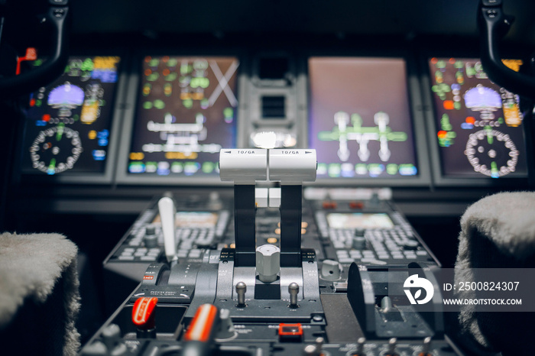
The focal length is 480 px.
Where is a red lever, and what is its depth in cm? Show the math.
Location: (202, 324)
Opposite edges: (193, 340), (212, 305)
Span in pixels = √((212 - 193)² + (340 - 305)²) = 40 px
Actual span ≈ 4.2 cm
Depth = focal length · actual span / span in pixels = 480 · 4.2 / 40 = 50.4 cm
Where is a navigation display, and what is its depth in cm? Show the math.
Location: (360, 117)
Opposite edges: (342, 57), (378, 176)
Span in pixels = √((378 - 342)² + (176 - 57)²) = 124 px
Actual span ≈ 26.5 cm
Depth = focal length · actual span / span in pixels = 480 · 26.5 / 124 = 102.6 cm
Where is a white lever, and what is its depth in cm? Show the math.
Location: (168, 226)
Opposite edges: (165, 196), (170, 260)
Span in pixels = √((170 - 165)² + (260 - 196)²) = 64 px
Actual span ≈ 9.9 cm
Depth = focal length · actual span / span in pixels = 480 · 9.9 / 64 = 74.2 cm
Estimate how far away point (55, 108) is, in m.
1.003
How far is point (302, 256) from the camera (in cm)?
65.4
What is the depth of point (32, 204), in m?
0.943
